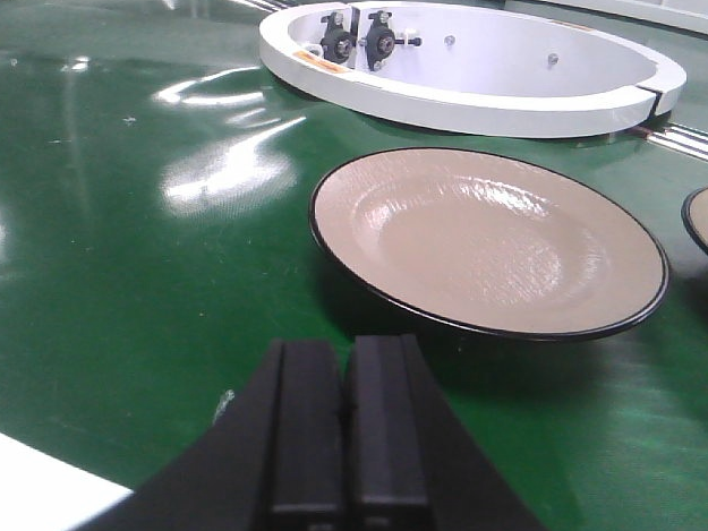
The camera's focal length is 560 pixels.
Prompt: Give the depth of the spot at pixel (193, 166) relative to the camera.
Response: 47.6 centimetres

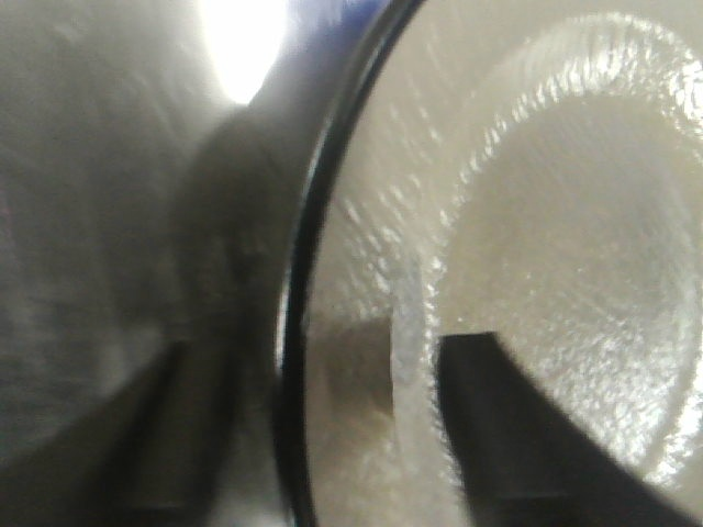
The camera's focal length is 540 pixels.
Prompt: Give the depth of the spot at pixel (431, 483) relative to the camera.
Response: 13.3 centimetres

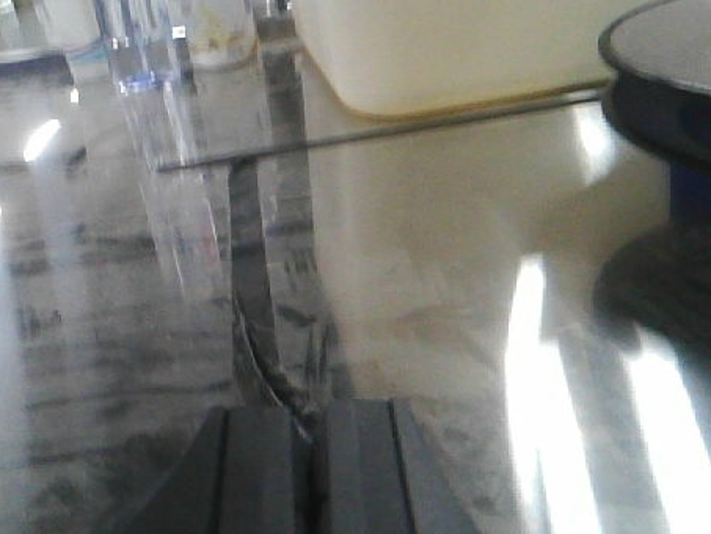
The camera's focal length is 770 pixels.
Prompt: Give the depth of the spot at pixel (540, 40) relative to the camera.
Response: 47.5 centimetres

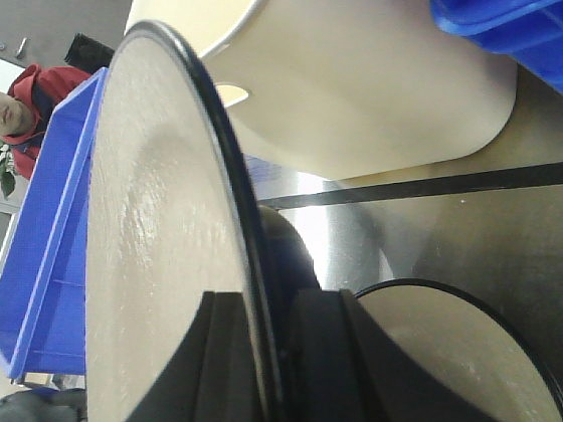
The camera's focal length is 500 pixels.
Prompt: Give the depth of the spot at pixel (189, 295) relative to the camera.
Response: 19.1 centimetres

